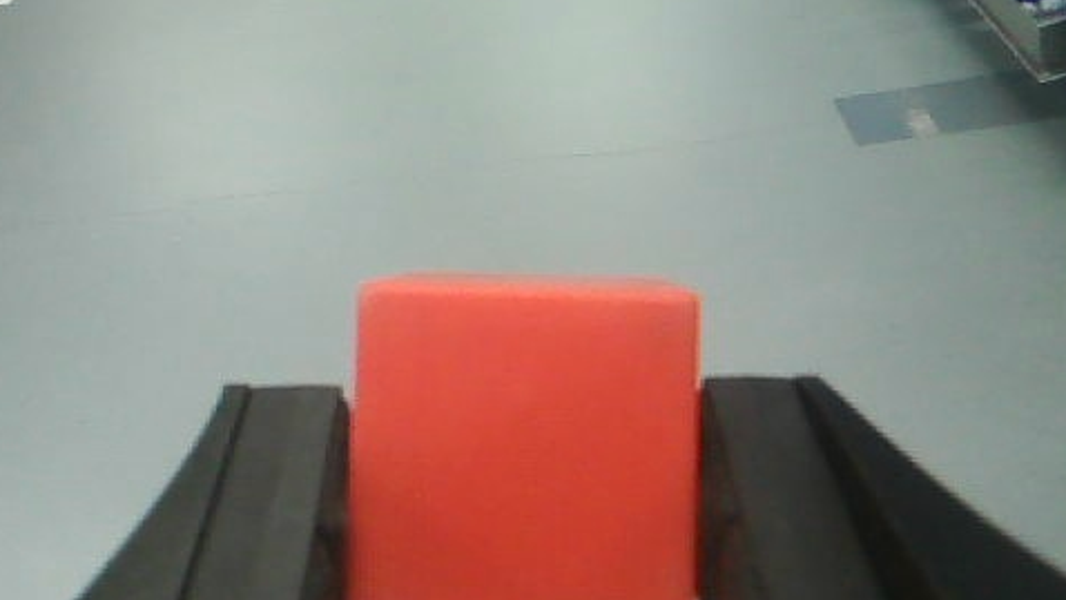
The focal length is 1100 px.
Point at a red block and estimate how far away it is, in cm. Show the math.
Location: (527, 418)
Edges: (351, 457), (696, 465)
Apparent span = √((696 - 351)² + (465 - 457)²) = 345 px
Real span ≈ 3.5 cm
Depth = focal length × real span / apparent span = 1100 × 3.5 / 345 = 11.2 cm
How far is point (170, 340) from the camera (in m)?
1.57
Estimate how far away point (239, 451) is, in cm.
10.6
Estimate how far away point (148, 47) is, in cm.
224.4
